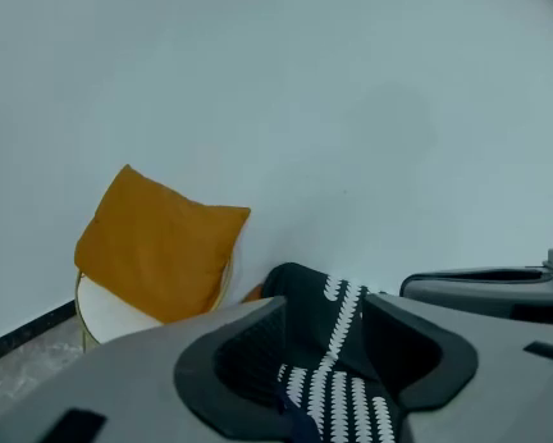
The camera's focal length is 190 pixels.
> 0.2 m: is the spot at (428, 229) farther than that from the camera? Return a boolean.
True
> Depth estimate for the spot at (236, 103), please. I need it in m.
0.563 m
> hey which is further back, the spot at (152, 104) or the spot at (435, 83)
The spot at (152, 104)
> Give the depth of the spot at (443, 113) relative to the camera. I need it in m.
0.399 m
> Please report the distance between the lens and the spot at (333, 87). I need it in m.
0.483 m
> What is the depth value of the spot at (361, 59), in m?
0.437 m
